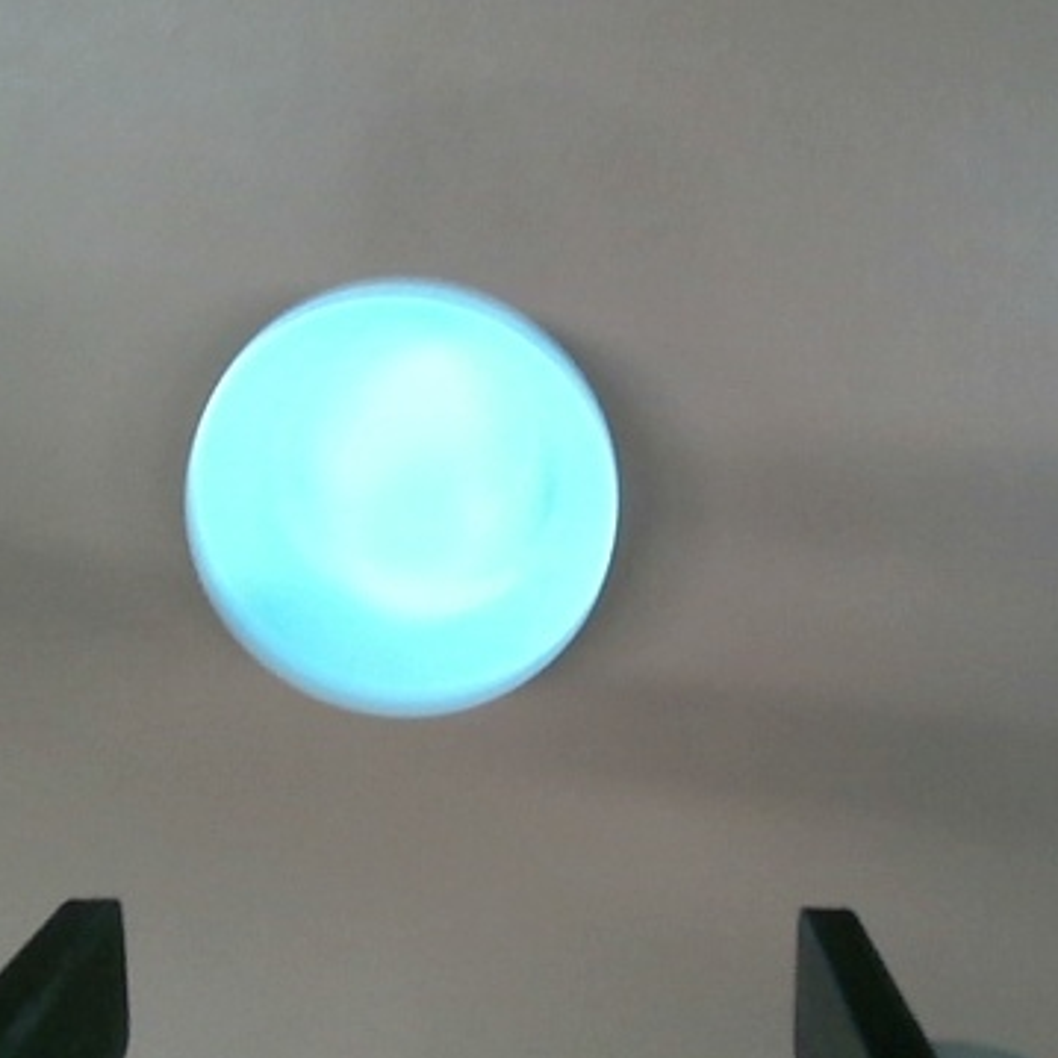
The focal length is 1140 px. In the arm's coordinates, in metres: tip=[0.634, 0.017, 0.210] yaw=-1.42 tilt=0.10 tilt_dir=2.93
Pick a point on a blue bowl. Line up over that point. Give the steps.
Blue bowl: pixel (402, 499)
Spot straight below the gripper: (524, 597)
Error right in the picture ≈ -0.036 m
Error up in the picture ≈ 0.028 m
Picture right, in the arm's axes = (cos(yaw), sin(yaw)) = (cos(-1.42), sin(-1.42)) = (0.150, -0.989)
Picture up, in the arm's axes = (-sin(yaw), cos(yaw)) = (0.989, 0.150)
Move = error right · picture right + error up · picture up = -0.036 · (0.150, -0.989) + 0.028 · (0.989, 0.150) = (0.022, 0.040) m
Goal = tip + move = (0.634, 0.017) + (0.022, 0.040) = (0.656, 0.057) m
Length of the move = √(0.022² + 0.040²) = 0.046 m
Lined up already (within 0.02 m)? 0.046 ≥ 0.02, so no
